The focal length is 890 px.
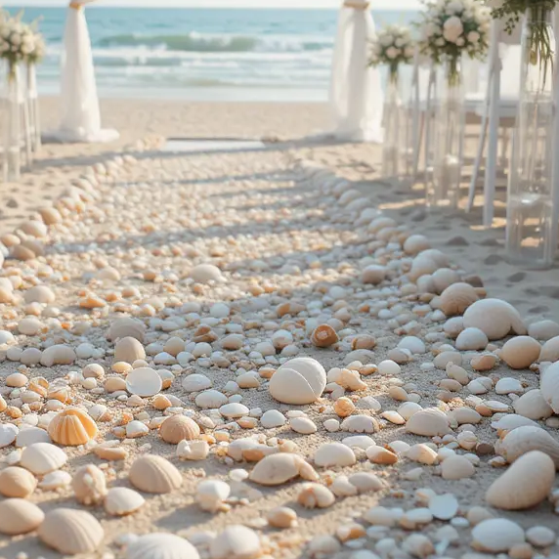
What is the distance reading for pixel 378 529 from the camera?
1.48 meters

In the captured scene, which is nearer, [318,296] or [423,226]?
[318,296]

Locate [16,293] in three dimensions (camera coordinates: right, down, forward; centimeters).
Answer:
(-91, 5, 302)

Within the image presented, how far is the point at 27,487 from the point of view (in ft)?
5.09

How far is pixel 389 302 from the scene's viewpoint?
299cm

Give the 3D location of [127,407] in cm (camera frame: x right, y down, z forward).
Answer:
(-35, 29, 204)

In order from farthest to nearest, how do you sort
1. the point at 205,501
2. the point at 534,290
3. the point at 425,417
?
the point at 534,290 > the point at 425,417 > the point at 205,501

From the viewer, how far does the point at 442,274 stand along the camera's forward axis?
3.02 m

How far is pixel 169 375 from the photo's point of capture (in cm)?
221

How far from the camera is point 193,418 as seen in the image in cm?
195

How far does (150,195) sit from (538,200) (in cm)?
254

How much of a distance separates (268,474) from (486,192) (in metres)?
3.03

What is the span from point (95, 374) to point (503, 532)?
1.12 meters

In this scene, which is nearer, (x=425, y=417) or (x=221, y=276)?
(x=425, y=417)

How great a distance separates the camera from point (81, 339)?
2539 millimetres

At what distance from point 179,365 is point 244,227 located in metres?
2.15

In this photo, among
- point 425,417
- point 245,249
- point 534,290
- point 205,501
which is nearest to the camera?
point 205,501

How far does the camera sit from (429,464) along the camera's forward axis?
5.79ft

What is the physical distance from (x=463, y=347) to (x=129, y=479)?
3.74 feet

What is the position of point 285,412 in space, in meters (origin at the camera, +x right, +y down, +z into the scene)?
(0.01, 0.30, 2.03)

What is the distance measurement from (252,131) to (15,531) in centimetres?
823

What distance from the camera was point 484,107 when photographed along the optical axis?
4.53 meters

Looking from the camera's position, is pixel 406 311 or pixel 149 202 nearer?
pixel 406 311
